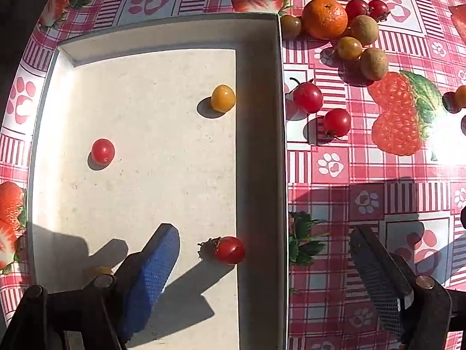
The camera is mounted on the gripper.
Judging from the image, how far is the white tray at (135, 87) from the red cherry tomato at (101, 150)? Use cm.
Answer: About 6.3 cm
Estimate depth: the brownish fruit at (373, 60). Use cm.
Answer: About 19.4 cm
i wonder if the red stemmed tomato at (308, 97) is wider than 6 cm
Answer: No
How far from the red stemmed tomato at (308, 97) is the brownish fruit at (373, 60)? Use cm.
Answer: About 6.6 cm
